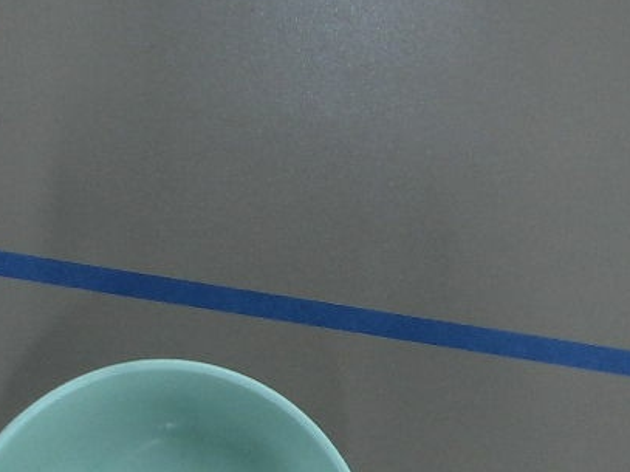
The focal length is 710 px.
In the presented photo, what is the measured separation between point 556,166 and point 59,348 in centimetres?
21.6

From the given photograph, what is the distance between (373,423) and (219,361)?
65 millimetres

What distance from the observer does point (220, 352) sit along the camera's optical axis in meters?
0.283

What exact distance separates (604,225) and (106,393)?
0.684 ft

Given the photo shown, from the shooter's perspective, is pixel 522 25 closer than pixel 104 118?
No

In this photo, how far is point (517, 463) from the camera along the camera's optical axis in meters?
0.291

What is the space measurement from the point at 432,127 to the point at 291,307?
95mm

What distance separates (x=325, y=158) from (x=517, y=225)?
3.27 inches

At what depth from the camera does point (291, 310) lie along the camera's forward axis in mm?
287

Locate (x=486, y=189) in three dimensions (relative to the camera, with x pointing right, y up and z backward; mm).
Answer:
(70, 19, -302)

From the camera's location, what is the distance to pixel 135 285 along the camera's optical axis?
0.281 m

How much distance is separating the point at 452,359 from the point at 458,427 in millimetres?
26

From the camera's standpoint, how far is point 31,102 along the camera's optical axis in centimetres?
28.5

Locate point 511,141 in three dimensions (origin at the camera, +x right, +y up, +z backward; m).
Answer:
(0.082, 0.040, -0.305)

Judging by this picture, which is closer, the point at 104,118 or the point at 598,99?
the point at 104,118

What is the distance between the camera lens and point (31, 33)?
288 millimetres

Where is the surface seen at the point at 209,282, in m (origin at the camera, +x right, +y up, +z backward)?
(-0.042, -0.019, -0.285)

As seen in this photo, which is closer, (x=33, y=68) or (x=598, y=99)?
(x=33, y=68)

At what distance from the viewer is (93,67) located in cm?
28.9

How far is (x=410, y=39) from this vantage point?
0.305m

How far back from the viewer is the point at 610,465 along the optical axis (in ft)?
0.968
